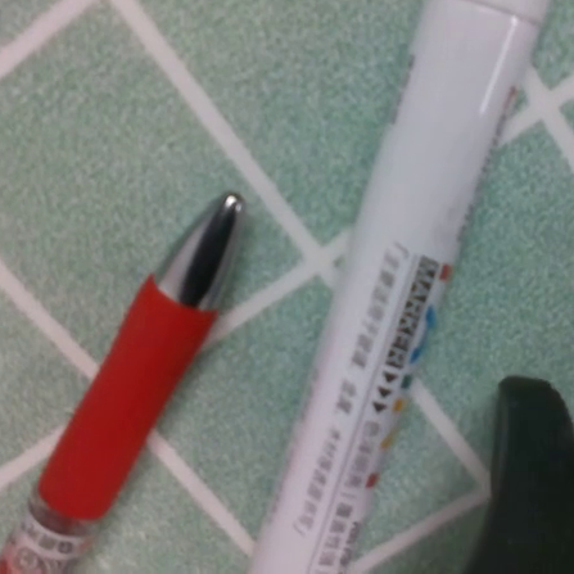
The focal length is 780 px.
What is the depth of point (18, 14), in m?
0.10
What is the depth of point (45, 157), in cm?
10.5
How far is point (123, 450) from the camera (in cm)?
11.3
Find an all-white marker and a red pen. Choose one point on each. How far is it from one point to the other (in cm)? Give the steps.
All-white marker: pixel (416, 267), depth ≈ 10.4 cm
Red pen: pixel (129, 396), depth ≈ 11.0 cm
Difference across the image ≈ 4.4 cm
Depth difference = 11.0 - 10.4 = 0.6 cm
Straight-line distance = sqrt(difference across the image^2 + depth difference^2) = sqrt(4.4^2 + 0.6^2) = 4.4 cm
